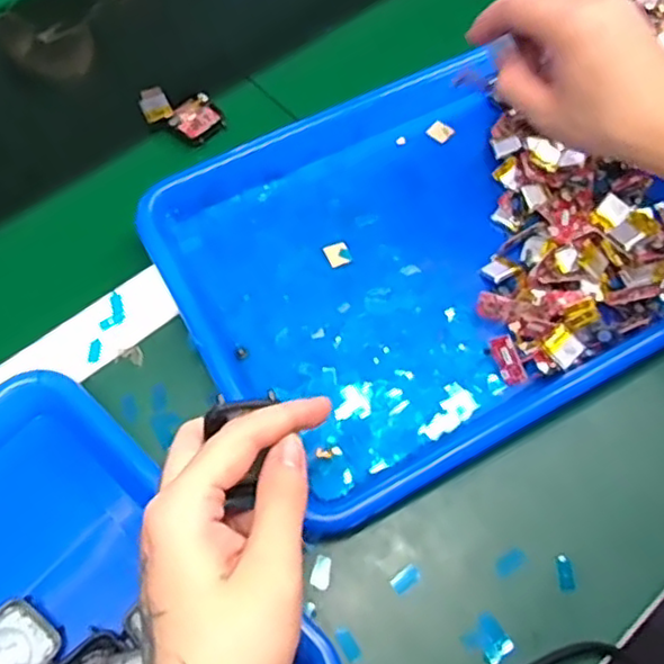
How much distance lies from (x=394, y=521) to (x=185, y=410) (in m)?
0.138

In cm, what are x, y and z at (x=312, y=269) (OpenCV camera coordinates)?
(-1.3, -4.1, 45.6)

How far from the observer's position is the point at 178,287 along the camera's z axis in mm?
425

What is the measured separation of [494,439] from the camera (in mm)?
412

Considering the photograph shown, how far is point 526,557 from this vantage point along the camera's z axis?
0.389 meters

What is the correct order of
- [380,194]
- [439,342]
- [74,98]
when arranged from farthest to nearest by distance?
[74,98]
[380,194]
[439,342]

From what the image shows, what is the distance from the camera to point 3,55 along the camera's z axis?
1029mm

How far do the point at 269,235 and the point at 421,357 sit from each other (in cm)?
13.0

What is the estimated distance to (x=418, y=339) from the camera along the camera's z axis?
1.427 ft

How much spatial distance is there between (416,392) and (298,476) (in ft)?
0.471

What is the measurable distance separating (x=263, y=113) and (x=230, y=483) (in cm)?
33.2

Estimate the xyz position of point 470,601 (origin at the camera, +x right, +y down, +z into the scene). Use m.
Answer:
(0.072, 0.140, 0.379)

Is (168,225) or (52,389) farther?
(168,225)

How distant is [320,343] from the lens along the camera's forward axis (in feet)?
1.415

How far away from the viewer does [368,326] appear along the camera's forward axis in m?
0.436

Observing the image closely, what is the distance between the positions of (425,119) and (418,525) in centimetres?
28.4

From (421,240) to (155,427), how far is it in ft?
0.682

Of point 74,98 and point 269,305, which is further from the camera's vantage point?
point 74,98

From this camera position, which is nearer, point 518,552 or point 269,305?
point 518,552

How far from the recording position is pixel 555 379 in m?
0.422

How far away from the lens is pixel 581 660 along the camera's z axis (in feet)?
1.202

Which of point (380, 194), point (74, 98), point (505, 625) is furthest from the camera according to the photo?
point (74, 98)

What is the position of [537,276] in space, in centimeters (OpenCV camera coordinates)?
(12.5, -3.4, 42.9)
